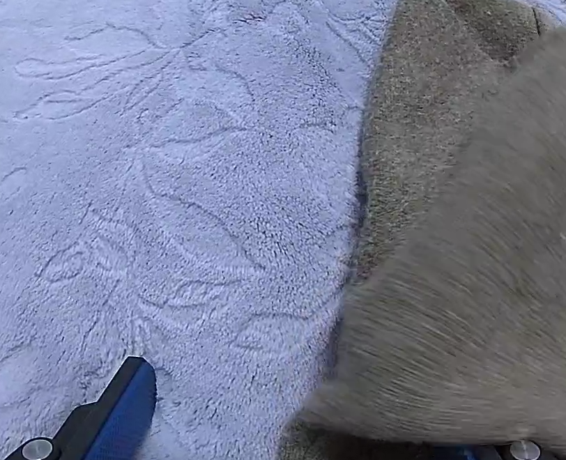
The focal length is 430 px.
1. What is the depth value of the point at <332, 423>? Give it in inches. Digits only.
3.9
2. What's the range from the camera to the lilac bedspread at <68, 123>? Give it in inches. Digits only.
5.7
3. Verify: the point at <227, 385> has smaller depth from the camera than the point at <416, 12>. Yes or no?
yes
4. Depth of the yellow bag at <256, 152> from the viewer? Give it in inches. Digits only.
not in frame
